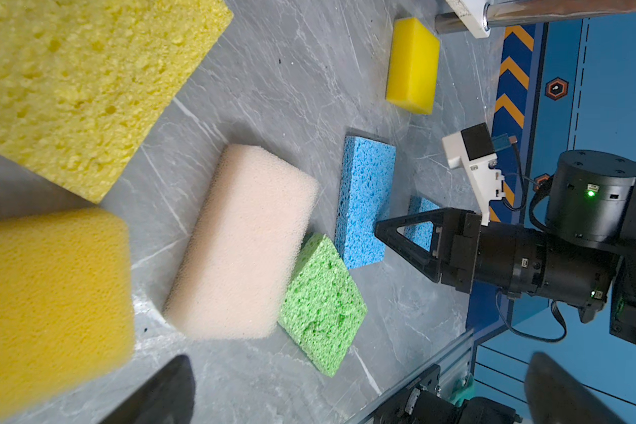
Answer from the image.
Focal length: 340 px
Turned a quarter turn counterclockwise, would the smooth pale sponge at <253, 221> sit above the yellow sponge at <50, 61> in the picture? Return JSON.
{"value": "yes"}
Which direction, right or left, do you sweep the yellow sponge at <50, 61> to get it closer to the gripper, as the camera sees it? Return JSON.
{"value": "right"}
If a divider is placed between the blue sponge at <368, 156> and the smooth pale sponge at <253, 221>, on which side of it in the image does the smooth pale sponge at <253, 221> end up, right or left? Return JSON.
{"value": "left"}
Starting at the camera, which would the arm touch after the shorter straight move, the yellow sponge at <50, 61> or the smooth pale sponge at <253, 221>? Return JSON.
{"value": "the yellow sponge"}
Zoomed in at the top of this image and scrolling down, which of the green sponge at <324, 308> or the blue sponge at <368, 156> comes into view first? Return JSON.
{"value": "the blue sponge"}
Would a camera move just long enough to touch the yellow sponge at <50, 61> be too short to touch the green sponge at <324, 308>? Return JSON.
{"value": "yes"}
